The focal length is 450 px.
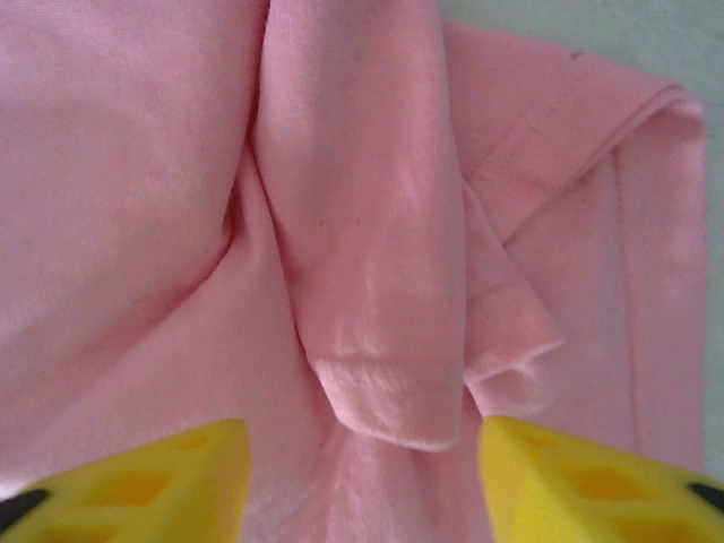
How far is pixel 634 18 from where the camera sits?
0.127 meters

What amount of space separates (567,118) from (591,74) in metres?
0.014

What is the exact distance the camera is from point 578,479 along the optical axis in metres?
0.070

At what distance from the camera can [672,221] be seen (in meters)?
0.137

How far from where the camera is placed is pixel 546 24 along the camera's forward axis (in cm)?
13.1

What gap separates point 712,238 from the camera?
0.447ft

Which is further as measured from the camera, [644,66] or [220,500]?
[644,66]

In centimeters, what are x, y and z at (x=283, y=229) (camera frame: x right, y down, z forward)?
(-2.6, -1.5, 15.6)

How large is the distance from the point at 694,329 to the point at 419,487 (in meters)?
0.111

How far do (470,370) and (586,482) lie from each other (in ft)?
0.287

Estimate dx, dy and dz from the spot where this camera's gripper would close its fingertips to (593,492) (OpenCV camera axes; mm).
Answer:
(37, 1, -21)

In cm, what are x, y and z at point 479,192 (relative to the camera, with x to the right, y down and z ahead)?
(4.0, -2.6, 14.5)

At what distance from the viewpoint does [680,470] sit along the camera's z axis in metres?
0.067

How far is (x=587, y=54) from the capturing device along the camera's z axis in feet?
0.430

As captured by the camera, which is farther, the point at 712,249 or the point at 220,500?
the point at 712,249

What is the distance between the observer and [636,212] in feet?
0.453

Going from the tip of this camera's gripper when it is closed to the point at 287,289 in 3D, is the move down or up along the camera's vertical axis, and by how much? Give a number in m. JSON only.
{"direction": "up", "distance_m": 0.029}

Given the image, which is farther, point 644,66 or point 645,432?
point 645,432

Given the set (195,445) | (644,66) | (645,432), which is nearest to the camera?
(195,445)

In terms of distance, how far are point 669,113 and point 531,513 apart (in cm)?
12.5

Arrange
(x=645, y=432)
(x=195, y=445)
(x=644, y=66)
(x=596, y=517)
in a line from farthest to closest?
(x=645, y=432), (x=644, y=66), (x=195, y=445), (x=596, y=517)

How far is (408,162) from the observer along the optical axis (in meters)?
0.143

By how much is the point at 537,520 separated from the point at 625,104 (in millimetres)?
123

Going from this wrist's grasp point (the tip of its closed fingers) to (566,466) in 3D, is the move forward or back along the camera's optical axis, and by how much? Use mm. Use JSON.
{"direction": "back", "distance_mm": 24}

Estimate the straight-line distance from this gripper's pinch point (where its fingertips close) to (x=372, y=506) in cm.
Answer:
10.2

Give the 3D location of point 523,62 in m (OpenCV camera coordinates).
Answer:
(0.051, -0.064, 0.134)

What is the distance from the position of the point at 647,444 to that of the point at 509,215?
0.094 meters
